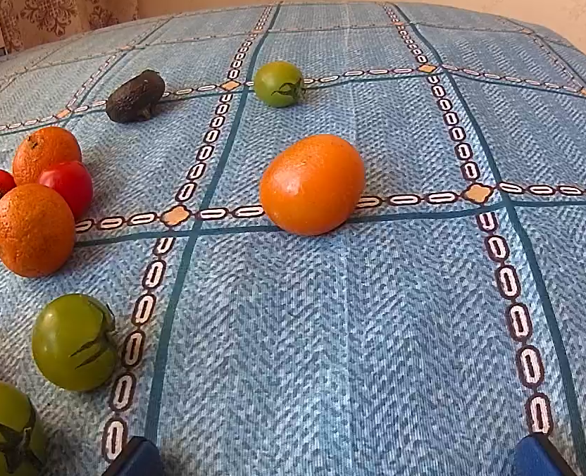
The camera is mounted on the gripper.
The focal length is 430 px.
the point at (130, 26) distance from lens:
46 cm
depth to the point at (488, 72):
26 cm
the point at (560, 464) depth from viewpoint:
7 cm
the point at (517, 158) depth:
19 cm
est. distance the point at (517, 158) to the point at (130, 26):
46 cm
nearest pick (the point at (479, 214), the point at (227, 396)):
The point at (227, 396)
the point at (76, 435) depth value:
11 cm
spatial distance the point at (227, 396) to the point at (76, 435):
5 cm
